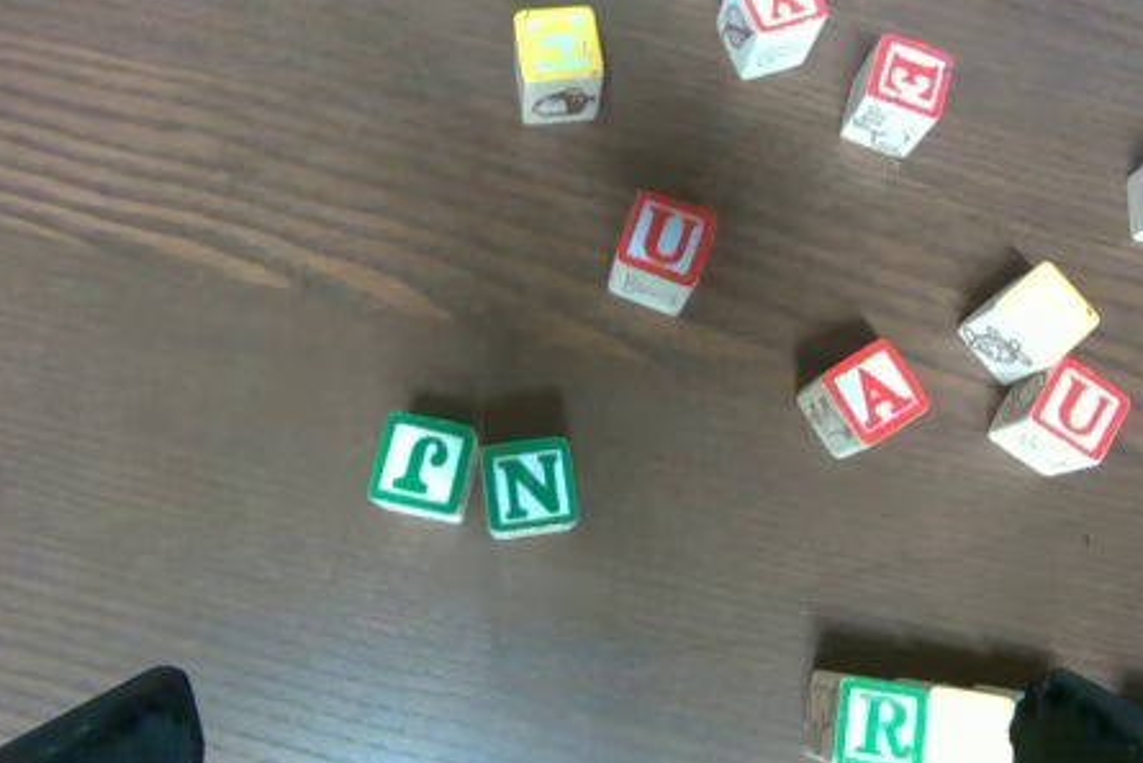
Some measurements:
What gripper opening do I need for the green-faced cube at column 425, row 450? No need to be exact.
0.03 m
